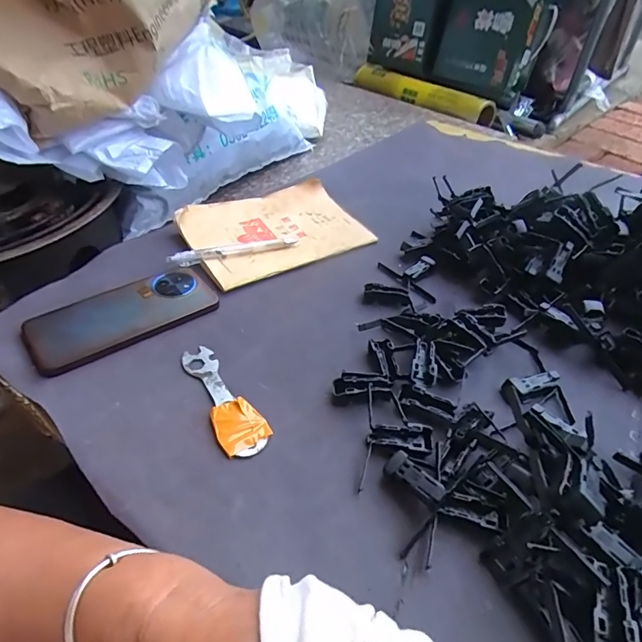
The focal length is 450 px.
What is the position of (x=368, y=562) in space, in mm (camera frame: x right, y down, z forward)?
(30, 154, 290)

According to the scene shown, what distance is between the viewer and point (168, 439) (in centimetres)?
34.6

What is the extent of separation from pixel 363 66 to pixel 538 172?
0.71m

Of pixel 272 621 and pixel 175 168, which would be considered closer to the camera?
pixel 272 621

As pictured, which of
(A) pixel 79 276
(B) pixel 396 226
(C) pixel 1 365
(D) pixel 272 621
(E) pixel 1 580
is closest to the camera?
(D) pixel 272 621

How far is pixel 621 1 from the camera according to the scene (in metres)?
1.05

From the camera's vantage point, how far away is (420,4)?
1.15m

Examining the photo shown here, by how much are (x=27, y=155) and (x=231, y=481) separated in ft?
1.25

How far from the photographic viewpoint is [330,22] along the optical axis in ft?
4.01

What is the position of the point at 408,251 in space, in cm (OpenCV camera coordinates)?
(10.4, -8.2, 53.4)

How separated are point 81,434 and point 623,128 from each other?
1489 millimetres

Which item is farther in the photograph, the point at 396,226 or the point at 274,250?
the point at 396,226

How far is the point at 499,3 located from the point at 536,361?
1028mm

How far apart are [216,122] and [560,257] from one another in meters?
0.46

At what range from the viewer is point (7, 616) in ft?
0.78

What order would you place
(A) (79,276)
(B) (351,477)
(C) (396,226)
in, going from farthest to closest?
1. (C) (396,226)
2. (A) (79,276)
3. (B) (351,477)

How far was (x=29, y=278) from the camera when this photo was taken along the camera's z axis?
0.52 metres

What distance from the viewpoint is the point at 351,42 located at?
1.27m

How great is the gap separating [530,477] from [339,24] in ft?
4.32

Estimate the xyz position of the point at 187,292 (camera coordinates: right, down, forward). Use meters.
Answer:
(-0.138, -0.029, 0.468)

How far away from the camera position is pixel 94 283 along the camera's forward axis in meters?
0.47

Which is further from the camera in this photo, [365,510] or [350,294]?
[350,294]

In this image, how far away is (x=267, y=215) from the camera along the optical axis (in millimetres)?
591
